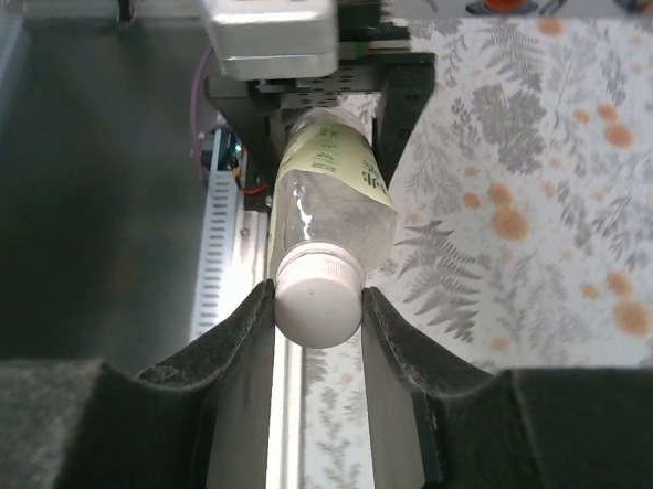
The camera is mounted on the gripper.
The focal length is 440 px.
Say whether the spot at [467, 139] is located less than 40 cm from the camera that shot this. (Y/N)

N

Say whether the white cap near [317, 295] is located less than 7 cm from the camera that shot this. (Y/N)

N

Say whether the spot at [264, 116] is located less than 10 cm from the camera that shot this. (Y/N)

N

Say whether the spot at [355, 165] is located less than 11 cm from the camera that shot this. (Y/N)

N

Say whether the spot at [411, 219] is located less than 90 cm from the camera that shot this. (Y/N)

Y

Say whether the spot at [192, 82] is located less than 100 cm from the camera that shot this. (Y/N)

Y

